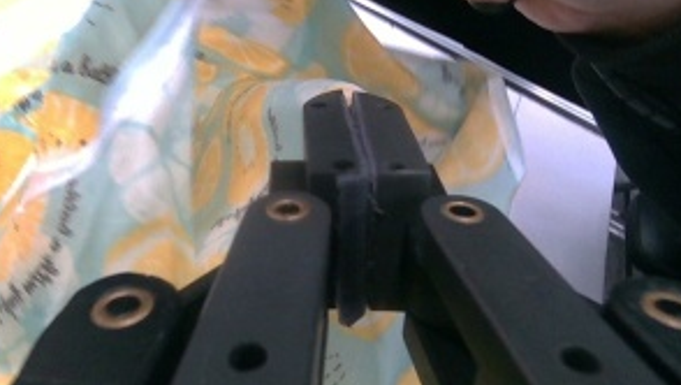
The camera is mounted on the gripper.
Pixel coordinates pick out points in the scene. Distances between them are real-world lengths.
point-to-point distance point (339,244)–point (269,291):
2.7 centimetres
point-to-point distance point (235,372)–point (82,311):
2.4 centimetres
point-to-point distance point (96,300)–point (320,189):
4.0 centimetres
point (362,161) depth:
9.1 centimetres
farther target (point (339,244), point (96,300)):
Point (339,244)
point (269,291) distance from lens:
6.3 centimetres
lens-to-point (320,189) distance:
8.8 centimetres
